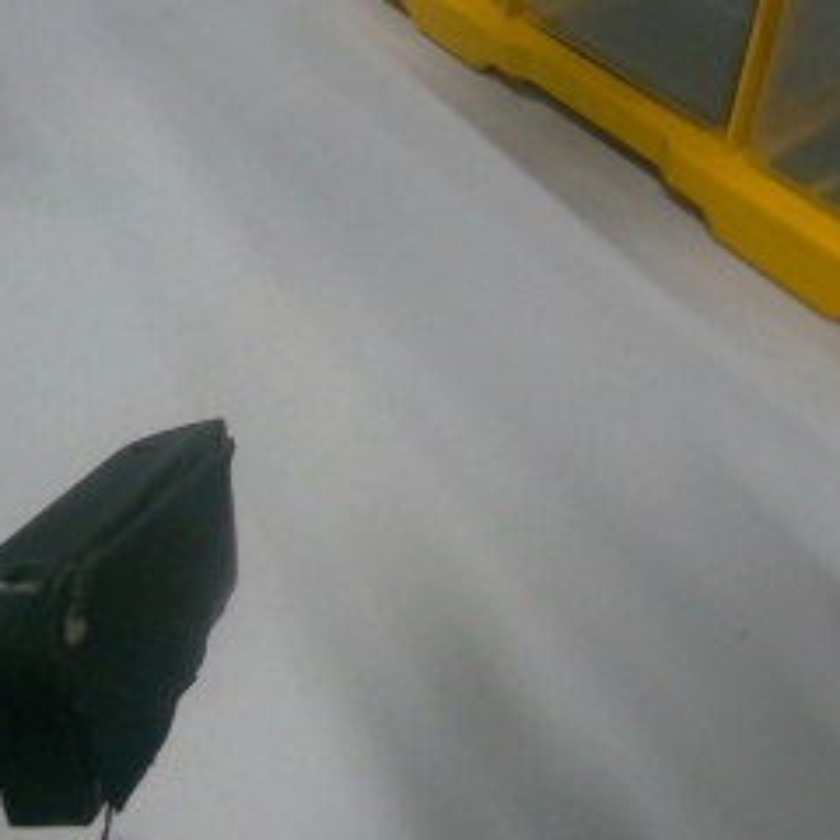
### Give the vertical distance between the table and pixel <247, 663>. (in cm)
0.0 centimetres.

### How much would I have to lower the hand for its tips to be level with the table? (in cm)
8.5 centimetres.

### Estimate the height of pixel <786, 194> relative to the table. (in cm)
2.5 centimetres.

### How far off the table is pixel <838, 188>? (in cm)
3.4 centimetres.

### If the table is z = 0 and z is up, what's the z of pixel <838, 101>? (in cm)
5.7 centimetres.

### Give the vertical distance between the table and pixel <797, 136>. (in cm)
4.1 centimetres.

